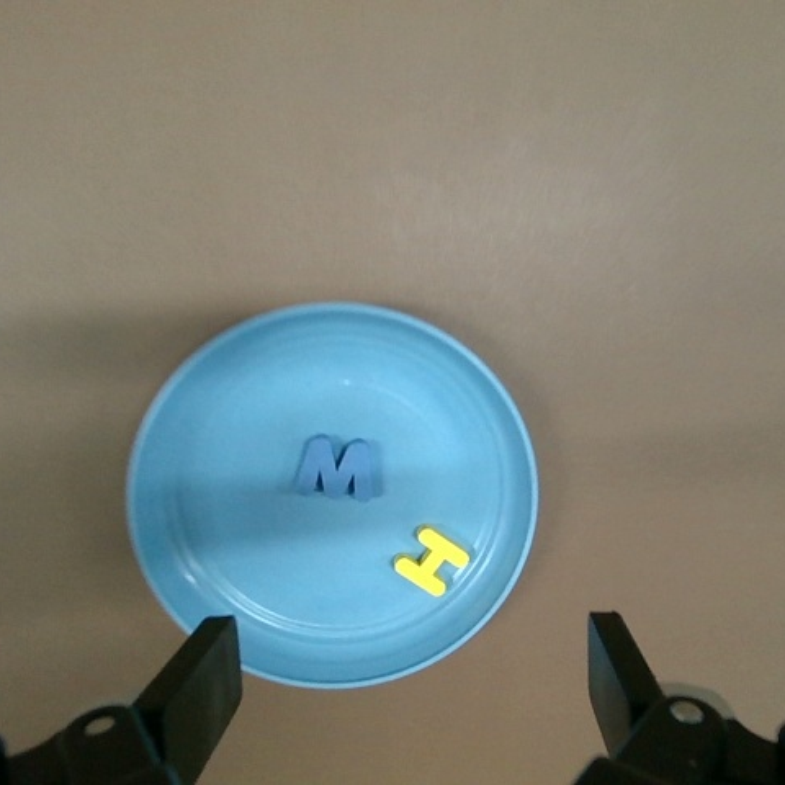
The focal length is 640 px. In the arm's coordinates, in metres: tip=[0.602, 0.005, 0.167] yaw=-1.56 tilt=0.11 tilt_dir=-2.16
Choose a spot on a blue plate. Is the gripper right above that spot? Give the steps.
Blue plate: pixel (236, 530)
Going straight down, the gripper lands at: (402, 454)
Offset right in the picture ≈ -0.085 m
Offset up in the picture ≈ -0.036 m
Picture right, in the arm's axes = (cos(yaw), sin(yaw)) = (cos(-1.56), sin(-1.56)) = (0.011, -1.000)
Picture up, in the arm's axes = (-sin(yaw), cos(yaw)) = (1.000, 0.011)
Move = offset right × picture right + offset up × picture up = -0.085 × (0.011, -1.000) + (-0.036) × (1.000, 0.011) = (-0.037, 0.085) m
Goal = tip + move = (0.602, 0.005) + (-0.037, 0.085) = (0.565, 0.090) m
Length of the move = √((-0.037)² + 0.085²) = 0.093 m
Lined up (within 0.02 m)? 0.093 ≥ 0.02, so no
